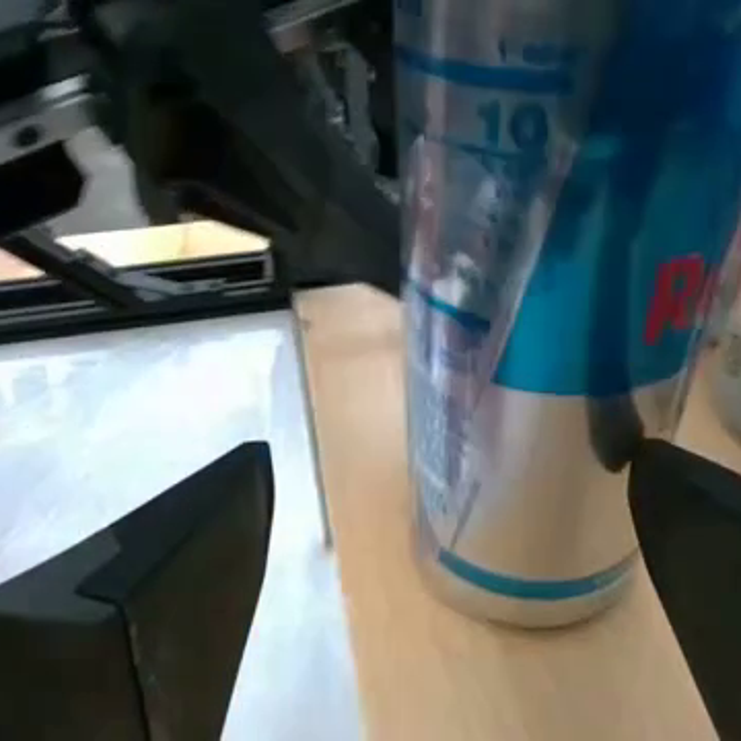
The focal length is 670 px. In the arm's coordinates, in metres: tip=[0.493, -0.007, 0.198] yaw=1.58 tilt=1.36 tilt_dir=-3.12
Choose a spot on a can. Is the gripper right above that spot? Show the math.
Can: at (525, 332)
Where the gripper would land: (453, 660)
Gap right in the picture ~ 0.010 m
Gap up in the picture ~ 0.000 m
Picture right, in the arm's axes = (cos(yaw), sin(yaw)) = (cos(1.58), sin(1.58)) = (-0.009, 1.000)
Picture up, in the arm's axes = (-sin(yaw), cos(yaw)) = (-1.000, -0.009)
Move = gap right * picture right + gap up * picture up = 0.010 * (-0.009, 1.000) + 0.000 * (-1.000, -0.009) = (0.000, 0.010) m
New position = tip + move = (0.493, -0.007) + (0.000, 0.010) = (0.493, 0.003) m
Distance to move = sqrt(0.000**2 + 0.010**2) = 0.010 m
Lined up (within 0.02 m)? 0.010 < 0.02, so yes
